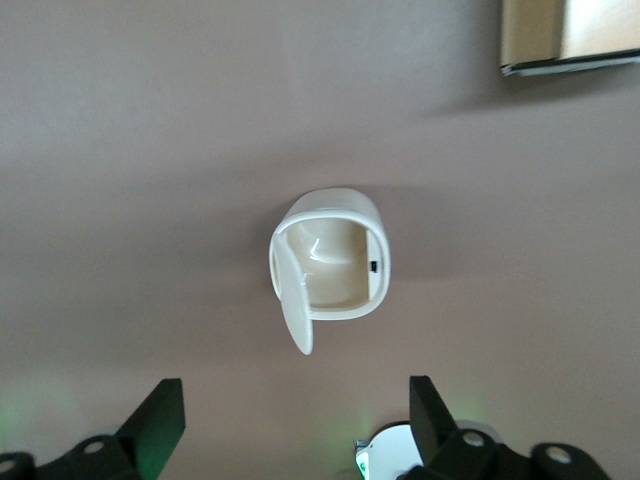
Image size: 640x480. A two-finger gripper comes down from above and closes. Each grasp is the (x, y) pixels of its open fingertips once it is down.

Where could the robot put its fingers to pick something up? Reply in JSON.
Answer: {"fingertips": [[347, 245], [408, 249]]}

